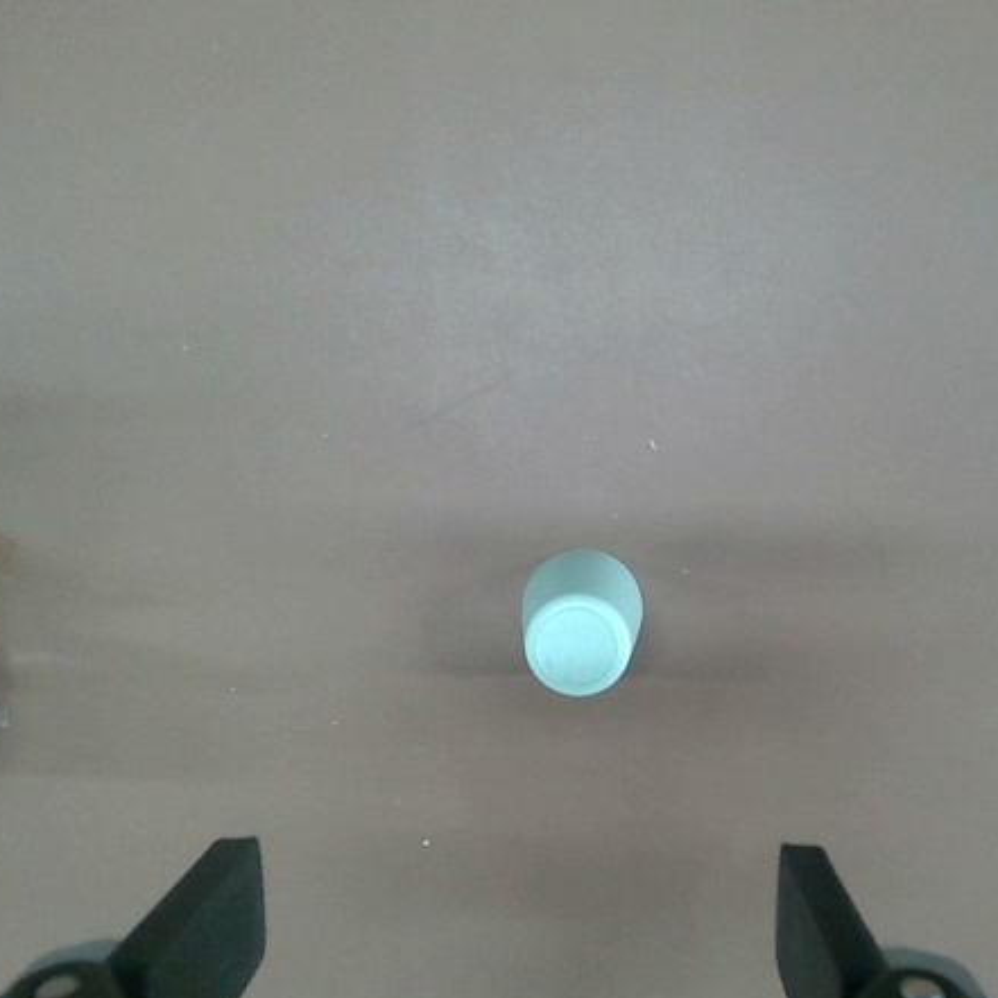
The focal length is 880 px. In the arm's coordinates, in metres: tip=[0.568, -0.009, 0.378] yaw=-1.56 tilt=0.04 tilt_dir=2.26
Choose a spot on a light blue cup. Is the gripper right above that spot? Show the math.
Light blue cup: pixel (584, 598)
Going straight down, the gripper lands at: (582, 564)
Gap right in the picture ≈ 0.003 m
Gap up in the picture ≈ -0.011 m
Picture right, in the arm's axes = (cos(yaw), sin(yaw)) = (cos(-1.56), sin(-1.56)) = (0.011, -1.000)
Picture up, in the arm's axes = (-sin(yaw), cos(yaw)) = (1.000, 0.011)
Move = gap right × picture right + gap up × picture up = 0.003 × (0.011, -1.000) + (-0.011) × (1.000, 0.011) = (-0.011, -0.003) m
Target = tip + move = (0.568, -0.009) + (-0.011, -0.003) = (0.557, -0.012) m
Length of the move = √((-0.011)² + (-0.003)²) = 0.011 m
Lined up (within 0.02 m)? 0.011 < 0.02, so yes
